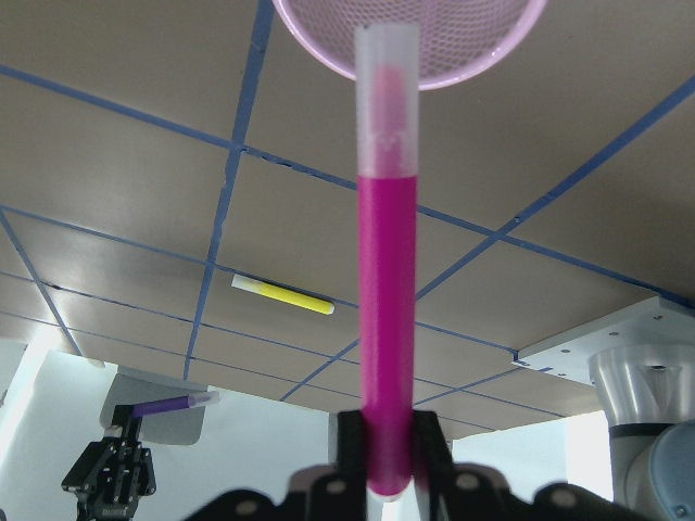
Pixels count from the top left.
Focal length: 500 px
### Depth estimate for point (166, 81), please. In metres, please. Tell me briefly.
Estimated at 0.344 m.

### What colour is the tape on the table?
Blue

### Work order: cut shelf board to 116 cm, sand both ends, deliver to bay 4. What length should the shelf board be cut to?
116 cm

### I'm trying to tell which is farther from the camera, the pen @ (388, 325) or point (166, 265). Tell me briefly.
Point (166, 265) is the farther one.

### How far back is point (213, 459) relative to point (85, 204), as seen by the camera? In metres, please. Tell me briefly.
Point (213, 459) is farther by 1.507 m.

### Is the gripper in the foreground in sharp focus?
No, it's blurry

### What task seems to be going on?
Picking up markers

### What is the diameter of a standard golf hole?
About 10.8 cm (4.25 inches)

